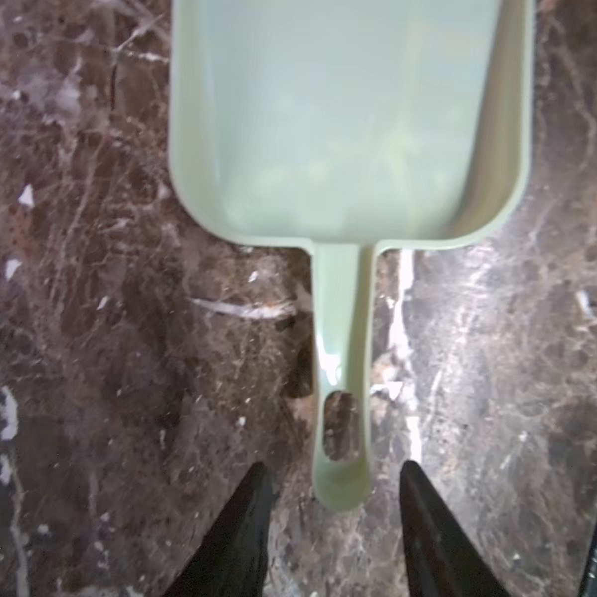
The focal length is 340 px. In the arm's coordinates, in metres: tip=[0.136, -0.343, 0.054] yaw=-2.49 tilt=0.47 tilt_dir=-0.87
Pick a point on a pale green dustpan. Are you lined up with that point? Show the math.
Pale green dustpan: at (346, 129)
Where the gripper would land: (332, 421)
Gap right in the picture ≈ 0.006 m
Gap up in the picture ≈ 0.111 m
Picture right, in the arm's axes = (cos(yaw), sin(yaw)) = (cos(-2.49), sin(-2.49)) = (-0.795, -0.606)
Picture up, in the arm's axes = (-sin(yaw), cos(yaw)) = (0.606, -0.795)
Move = gap right * picture right + gap up * picture up = 0.006 * (-0.795, -0.606) + 0.111 * (0.606, -0.795) = (0.062, -0.092) m
Target = tip + move = (0.136, -0.343) + (0.062, -0.092) = (0.198, -0.435) m
Distance to move = sqrt(0.062^2 + (-0.092)^2) = 0.111 m
Lined up (within 0.02 m)? 0.111 >= 0.02, so no
